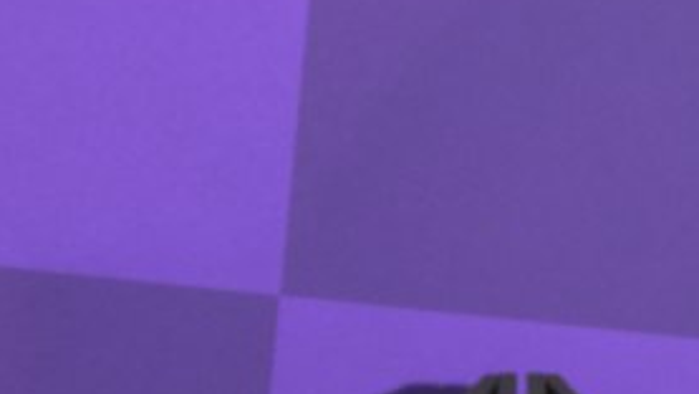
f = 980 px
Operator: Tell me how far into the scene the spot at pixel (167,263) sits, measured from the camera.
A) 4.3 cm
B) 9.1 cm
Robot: B)
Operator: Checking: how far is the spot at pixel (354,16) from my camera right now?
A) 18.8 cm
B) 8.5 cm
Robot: B)
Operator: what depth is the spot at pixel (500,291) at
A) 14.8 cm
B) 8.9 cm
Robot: B)
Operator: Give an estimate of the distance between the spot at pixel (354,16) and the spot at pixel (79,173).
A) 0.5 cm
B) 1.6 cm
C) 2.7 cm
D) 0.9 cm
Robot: C)
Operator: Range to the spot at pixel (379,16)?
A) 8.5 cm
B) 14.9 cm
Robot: A)
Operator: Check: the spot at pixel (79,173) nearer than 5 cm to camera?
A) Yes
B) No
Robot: B)
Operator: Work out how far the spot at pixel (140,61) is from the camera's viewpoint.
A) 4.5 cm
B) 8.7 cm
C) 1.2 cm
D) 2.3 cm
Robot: B)
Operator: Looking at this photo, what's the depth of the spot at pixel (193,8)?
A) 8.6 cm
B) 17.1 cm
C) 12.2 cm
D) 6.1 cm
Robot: A)
